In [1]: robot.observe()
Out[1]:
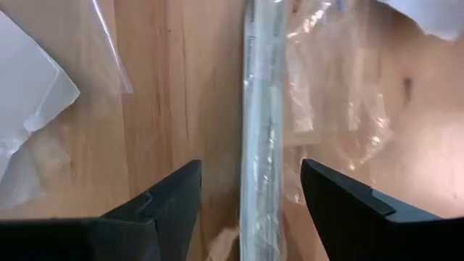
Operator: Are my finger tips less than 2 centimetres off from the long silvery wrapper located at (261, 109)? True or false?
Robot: False
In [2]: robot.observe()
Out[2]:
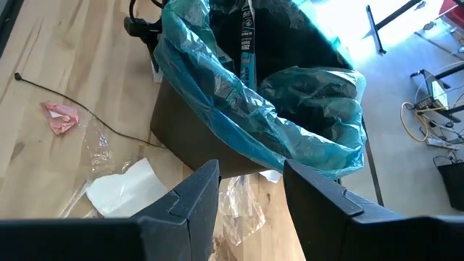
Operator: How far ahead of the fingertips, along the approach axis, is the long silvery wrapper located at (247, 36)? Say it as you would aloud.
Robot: Twenty-one centimetres
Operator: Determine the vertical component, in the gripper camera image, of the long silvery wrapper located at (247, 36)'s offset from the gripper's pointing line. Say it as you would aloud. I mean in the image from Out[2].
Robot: Up by six centimetres
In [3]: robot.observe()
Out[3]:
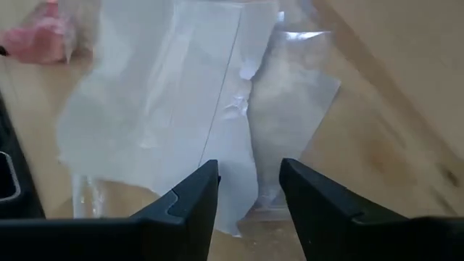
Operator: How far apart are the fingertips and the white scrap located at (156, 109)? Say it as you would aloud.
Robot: Seven centimetres
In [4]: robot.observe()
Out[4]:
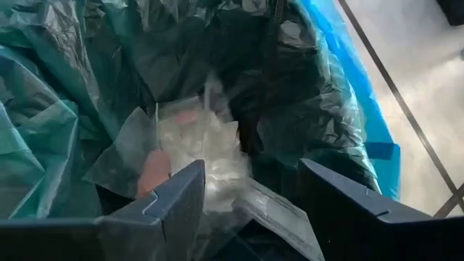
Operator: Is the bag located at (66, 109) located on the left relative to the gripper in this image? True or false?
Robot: True
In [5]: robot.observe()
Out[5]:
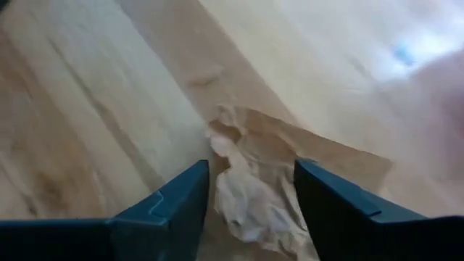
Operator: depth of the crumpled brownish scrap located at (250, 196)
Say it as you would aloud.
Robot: Twelve centimetres
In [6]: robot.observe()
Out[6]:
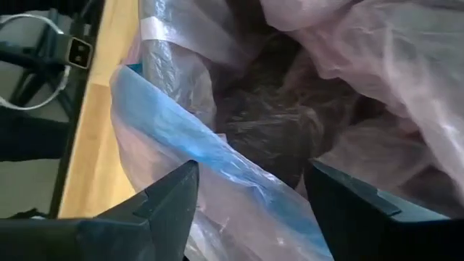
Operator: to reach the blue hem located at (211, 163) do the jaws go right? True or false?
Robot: False
